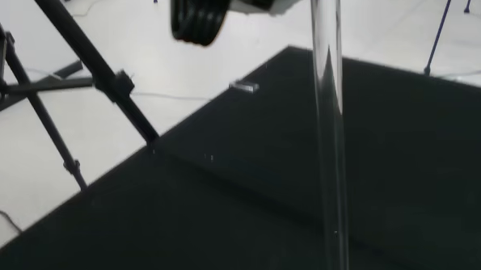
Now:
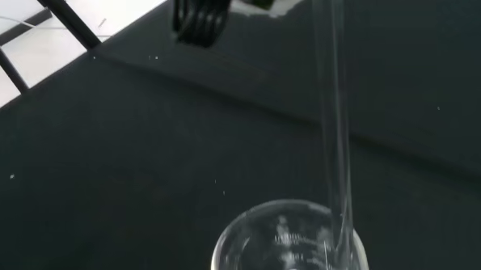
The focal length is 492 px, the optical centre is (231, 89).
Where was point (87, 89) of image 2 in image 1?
[149, 185]
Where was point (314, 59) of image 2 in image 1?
[359, 174]
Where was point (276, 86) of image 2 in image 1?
[326, 200]
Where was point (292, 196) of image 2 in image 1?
out of view
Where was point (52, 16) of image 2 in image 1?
[83, 68]
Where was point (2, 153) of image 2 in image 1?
[74, 248]
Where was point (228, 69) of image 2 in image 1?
[279, 177]
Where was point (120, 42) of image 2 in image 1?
[177, 137]
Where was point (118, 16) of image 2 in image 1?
[146, 73]
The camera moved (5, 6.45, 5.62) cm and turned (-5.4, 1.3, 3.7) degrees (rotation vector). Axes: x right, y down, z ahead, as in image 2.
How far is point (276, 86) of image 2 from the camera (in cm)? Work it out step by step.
Same point in image 1: (326, 200)
Lens distortion: small
Corrected for the turn = (326, 200) rotated by (5.4, -1.3, -3.7) degrees = (318, 146)
Disparity in y = 146 - 86 = 60 px
Pixels from centre = 146 - 89 = 57 px
Depth = (focal length · move down - pixels from centre · move ahead) / disparity = (492 · 6.45 - 57 · 5.62) / 60 = (3173.4 - 320.34) / 60 = 2853.06 / 60 = 47.6 cm
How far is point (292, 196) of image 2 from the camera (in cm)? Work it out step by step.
Same point in image 1: out of view, so can't triangulate
Estimated depth ≈ 37.0 cm
